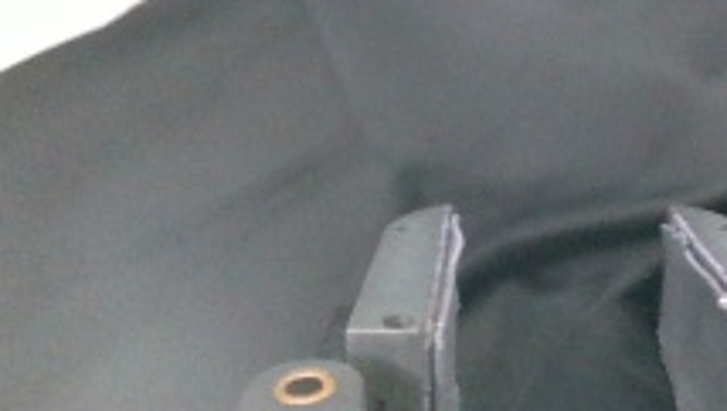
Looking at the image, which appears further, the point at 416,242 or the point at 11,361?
the point at 11,361

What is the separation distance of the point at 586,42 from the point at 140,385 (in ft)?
0.377

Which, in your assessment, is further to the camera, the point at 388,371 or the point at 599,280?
the point at 599,280

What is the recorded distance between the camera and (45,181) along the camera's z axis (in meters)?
0.180

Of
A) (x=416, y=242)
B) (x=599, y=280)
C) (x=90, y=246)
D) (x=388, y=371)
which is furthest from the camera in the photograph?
(x=90, y=246)

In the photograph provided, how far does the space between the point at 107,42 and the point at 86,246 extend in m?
0.060

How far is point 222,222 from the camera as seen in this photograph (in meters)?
0.159

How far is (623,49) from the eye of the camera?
159 mm

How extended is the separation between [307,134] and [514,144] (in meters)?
0.047

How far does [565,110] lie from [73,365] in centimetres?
10.8

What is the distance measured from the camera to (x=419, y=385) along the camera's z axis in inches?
2.78

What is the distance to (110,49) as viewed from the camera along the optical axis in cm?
19.8

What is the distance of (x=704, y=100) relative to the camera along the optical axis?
0.145 m

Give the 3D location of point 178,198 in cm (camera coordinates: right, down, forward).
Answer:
(-3.8, -0.1, 16.6)

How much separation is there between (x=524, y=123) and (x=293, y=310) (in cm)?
6.2

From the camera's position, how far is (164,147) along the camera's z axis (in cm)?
17.6

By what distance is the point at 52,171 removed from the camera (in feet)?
0.593

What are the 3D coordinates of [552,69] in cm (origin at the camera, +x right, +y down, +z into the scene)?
(4.2, -3.0, 16.1)

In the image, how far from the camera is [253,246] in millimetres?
155

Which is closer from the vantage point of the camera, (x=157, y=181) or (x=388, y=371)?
(x=388, y=371)

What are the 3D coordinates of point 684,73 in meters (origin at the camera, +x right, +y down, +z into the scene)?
(0.070, -0.029, 0.153)

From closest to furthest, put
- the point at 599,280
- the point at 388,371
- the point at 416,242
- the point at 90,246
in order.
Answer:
the point at 388,371 < the point at 416,242 < the point at 599,280 < the point at 90,246

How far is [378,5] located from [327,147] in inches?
1.65
